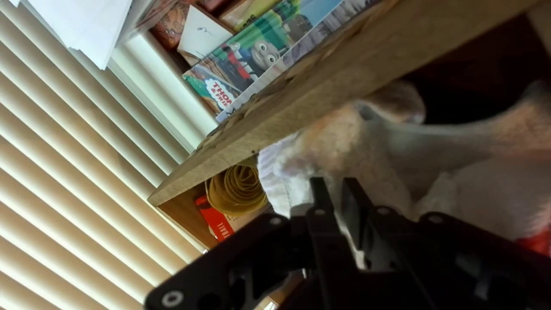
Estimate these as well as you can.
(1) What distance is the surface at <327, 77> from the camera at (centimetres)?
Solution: About 10.3 cm from the camera.
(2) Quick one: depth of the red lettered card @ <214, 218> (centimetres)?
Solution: Depth: 30.2 cm.
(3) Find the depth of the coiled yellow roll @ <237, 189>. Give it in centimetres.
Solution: The coiled yellow roll @ <237, 189> sits about 30.1 cm away.
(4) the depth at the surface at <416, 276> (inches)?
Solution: 3.4 in.
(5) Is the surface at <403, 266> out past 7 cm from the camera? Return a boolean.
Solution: true
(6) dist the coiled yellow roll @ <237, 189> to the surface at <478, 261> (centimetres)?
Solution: Roughly 22.3 cm.
